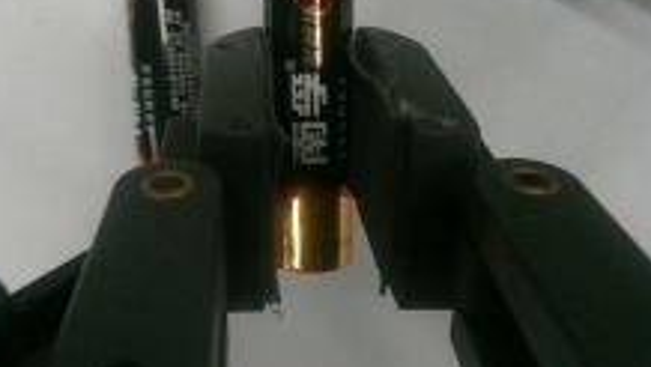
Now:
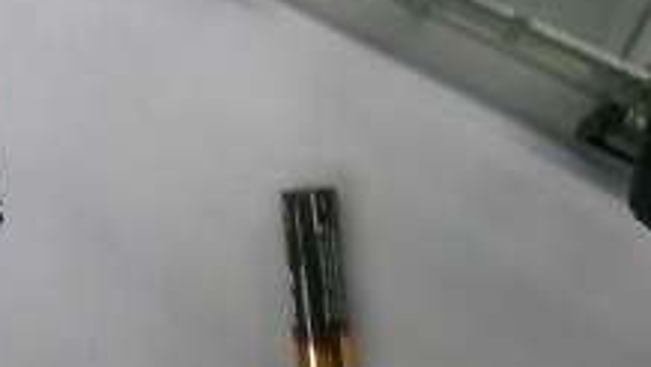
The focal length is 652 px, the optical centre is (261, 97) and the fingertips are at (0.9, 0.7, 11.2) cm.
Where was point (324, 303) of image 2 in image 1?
[172, 107]
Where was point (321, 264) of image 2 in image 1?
[168, 59]
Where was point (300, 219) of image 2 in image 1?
[143, 4]
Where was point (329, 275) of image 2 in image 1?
[180, 74]
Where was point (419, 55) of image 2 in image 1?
out of view
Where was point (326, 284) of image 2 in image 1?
[176, 85]
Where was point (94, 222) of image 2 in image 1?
out of view
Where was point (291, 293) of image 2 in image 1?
[134, 98]
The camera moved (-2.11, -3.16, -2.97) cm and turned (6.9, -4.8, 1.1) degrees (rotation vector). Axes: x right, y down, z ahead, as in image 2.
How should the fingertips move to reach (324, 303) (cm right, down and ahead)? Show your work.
Match in image 1: (172, 107)
Lens distortion: small
Without the rotation = (172, 107) rotated by (-6.9, 4.8, -1.1) degrees = (228, 187)
Shift in y = 187 - 303 = -116 px
Pixels from centre = 187 - 97 = 90 px
Depth = (focal length · move down - pixels from centre · move ahead) / shift = (652 · (-3.16) - 90 · (-2.97)) / (-116) = (-2060.32 - (-267.3)) / (-116) = -1793.02 / (-116) = 15.5 cm
Right of the camera = (x - centre x) · depth / focal length = (324 - 261) · 15.5 / 652 = 1.5 cm
Down from the camera = (y - centre y) · depth / focal length = (303 - 97) · 15.5 / 652 = 4.9 cm
From the fingertips = (right, down, depth) - fingertips = (1.5, 4.9, 15.5) - (0.9, 0.7, 11.2) = (0.6, 4.2, 4.3) cm
Between the fingers? no
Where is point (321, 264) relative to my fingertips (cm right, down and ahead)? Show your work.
Match in image 1: (168, 59)
Lens distortion: small
Without the rotation = (168, 59) rotated by (-6.9, 4.8, -1.1) degrees = (223, 139)
Shift in y = 139 - 264 = -125 px
Pixels from centre = 139 - 97 = 42 px
Depth = (focal length · move down - pixels from centre · move ahead) / shift = (652 · (-3.16) - 42 · (-2.97)) / (-125) = (-2060.32 - (-124.74)) / (-125) = -1935.58 / (-125) = 15.5 cm
Right of the camera = (x - centre x) · depth / focal length = (321 - 261) · 15.5 / 652 = 1.4 cm
Down from the camera = (y - centre y) · depth / focal length = (264 - 97) · 15.5 / 652 = 4.0 cm
From the fingertips = (right, down, depth) - fingertips = (1.4, 4.0, 15.5) - (0.9, 0.7, 11.2) = (0.5, 3.3, 4.3) cm
Between the fingers? no
